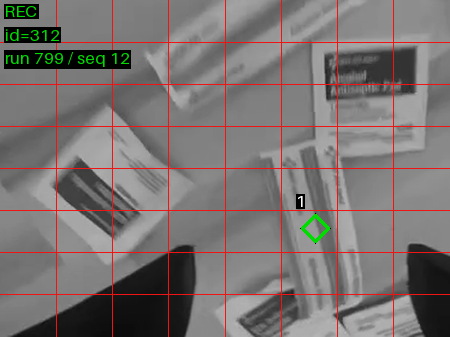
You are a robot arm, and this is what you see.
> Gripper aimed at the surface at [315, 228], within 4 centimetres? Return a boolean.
true
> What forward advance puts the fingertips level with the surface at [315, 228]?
roughly 7.4 centimetres
